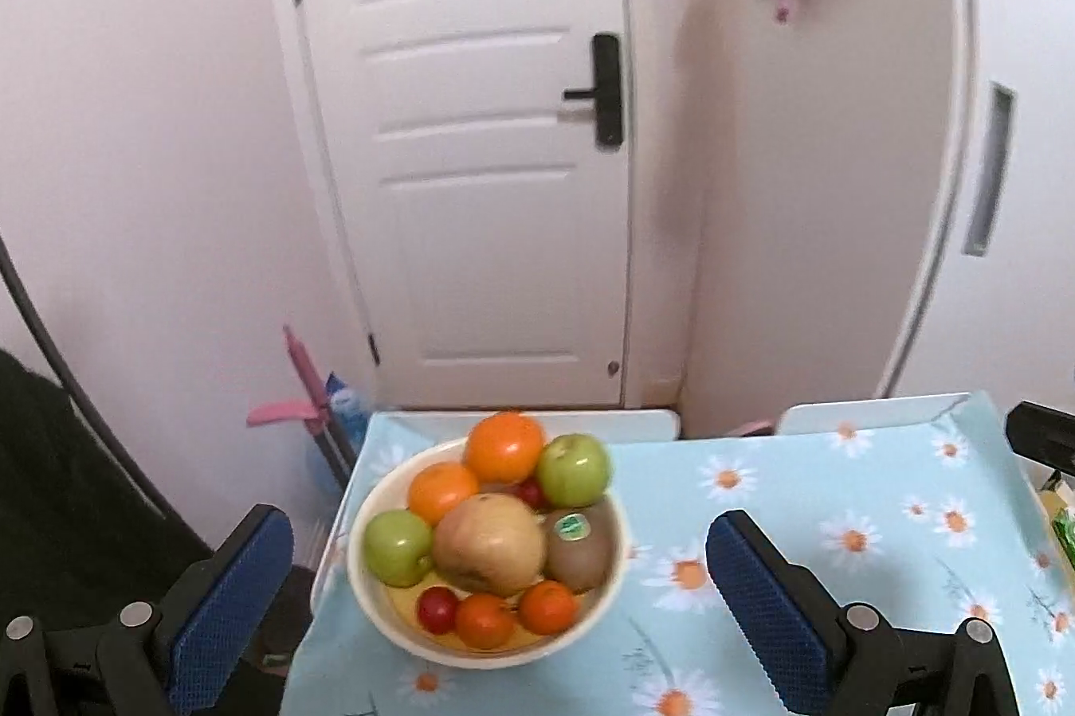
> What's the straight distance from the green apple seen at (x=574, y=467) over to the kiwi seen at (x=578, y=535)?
around 4.7 centimetres
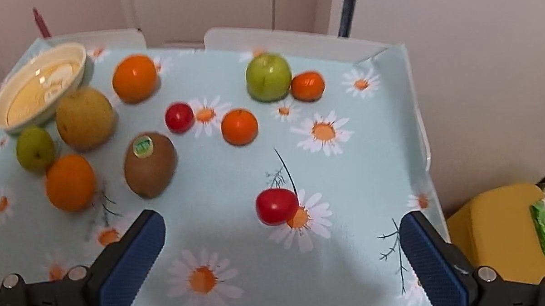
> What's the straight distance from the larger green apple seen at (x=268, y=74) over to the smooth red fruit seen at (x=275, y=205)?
around 14.4 centimetres
